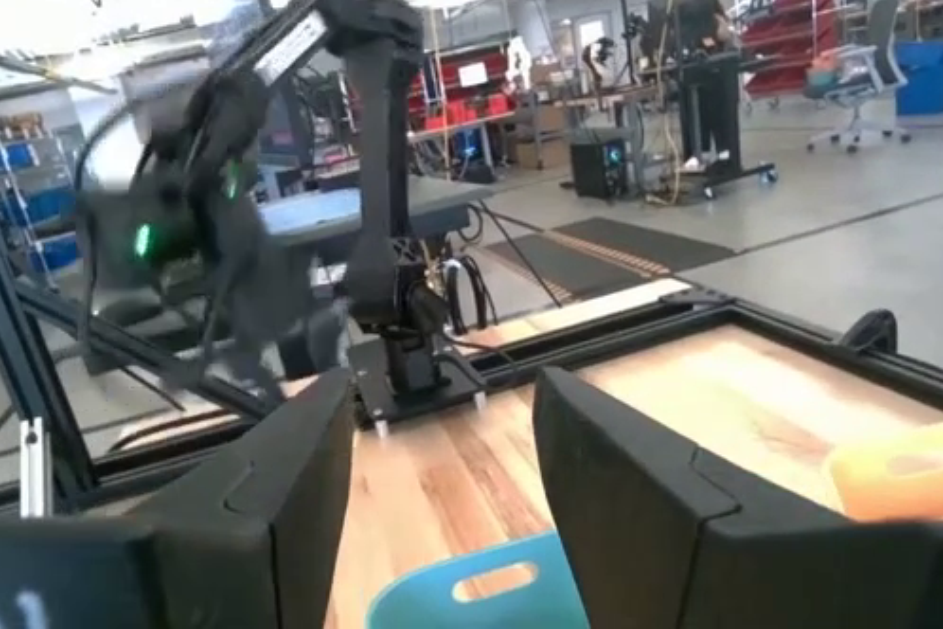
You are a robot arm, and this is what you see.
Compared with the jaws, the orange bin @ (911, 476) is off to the right.
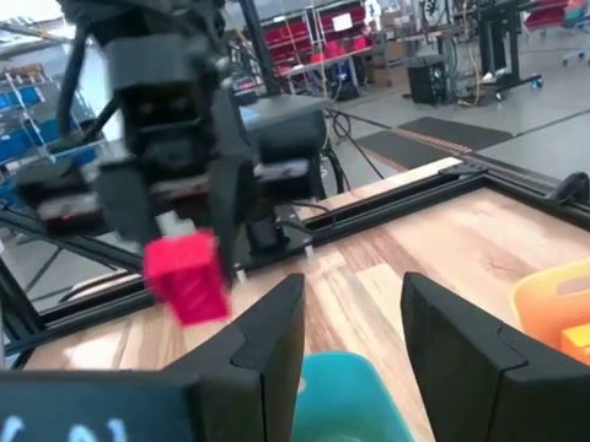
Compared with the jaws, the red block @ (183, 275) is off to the left.
